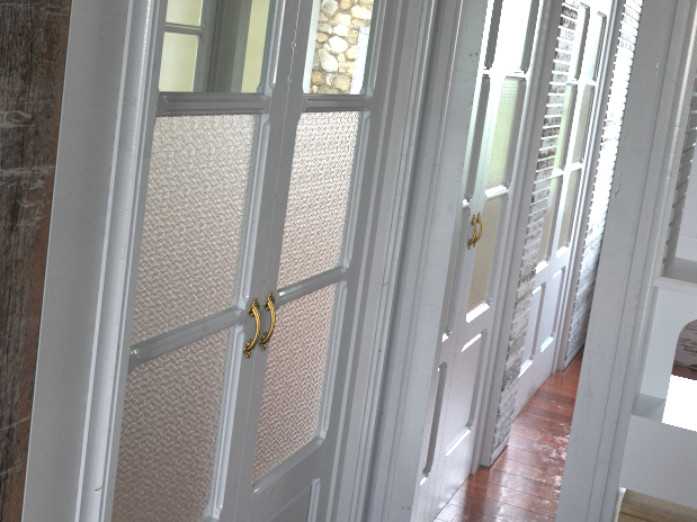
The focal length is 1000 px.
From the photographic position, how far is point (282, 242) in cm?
203

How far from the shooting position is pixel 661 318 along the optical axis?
102 inches

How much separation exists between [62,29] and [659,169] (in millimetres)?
1554

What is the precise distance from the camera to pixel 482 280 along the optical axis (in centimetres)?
374

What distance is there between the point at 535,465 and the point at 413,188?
211 centimetres

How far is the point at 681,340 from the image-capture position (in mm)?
6055

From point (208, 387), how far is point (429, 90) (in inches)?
40.7

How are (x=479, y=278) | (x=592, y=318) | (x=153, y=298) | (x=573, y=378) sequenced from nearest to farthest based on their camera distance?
(x=153, y=298)
(x=592, y=318)
(x=479, y=278)
(x=573, y=378)

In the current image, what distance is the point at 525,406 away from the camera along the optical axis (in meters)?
5.00

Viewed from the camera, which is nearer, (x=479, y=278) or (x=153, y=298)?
(x=153, y=298)

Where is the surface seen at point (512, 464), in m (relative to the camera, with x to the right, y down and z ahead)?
(0.70, 0.85, 4.28)

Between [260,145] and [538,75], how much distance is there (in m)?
2.19

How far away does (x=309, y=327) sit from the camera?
2294 millimetres

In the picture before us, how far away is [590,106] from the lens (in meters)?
5.16

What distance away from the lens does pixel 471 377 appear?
3.85 meters

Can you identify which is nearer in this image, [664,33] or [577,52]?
[664,33]

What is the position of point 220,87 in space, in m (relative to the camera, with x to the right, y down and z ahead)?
(-0.22, -0.30, 1.70)

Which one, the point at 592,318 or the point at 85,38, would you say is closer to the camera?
the point at 85,38

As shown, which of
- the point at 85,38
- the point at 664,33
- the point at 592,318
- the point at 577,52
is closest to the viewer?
the point at 85,38

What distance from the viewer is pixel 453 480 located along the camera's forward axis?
3860 mm

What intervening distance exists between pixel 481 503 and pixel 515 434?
31.0 inches

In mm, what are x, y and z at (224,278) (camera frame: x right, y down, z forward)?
(-230, 31, 1871)

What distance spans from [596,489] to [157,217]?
143 centimetres
